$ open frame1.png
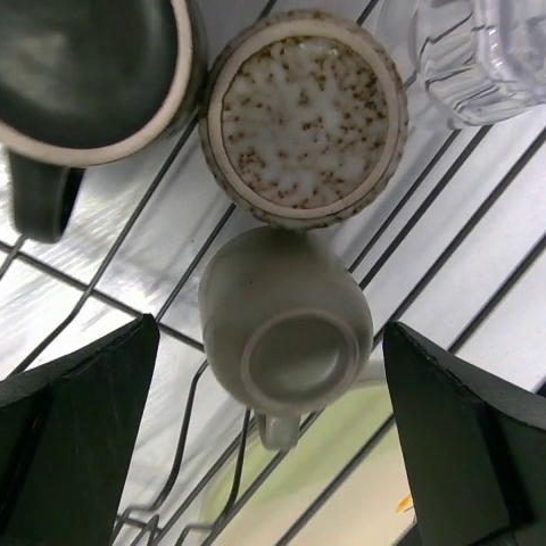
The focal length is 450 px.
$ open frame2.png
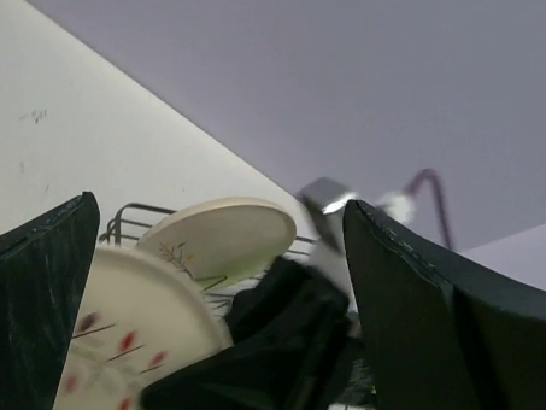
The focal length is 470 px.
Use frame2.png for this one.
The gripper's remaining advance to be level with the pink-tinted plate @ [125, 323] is 0.2 inches.
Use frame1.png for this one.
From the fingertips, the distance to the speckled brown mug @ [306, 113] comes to 2.7 inches.
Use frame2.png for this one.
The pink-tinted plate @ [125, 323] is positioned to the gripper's left.
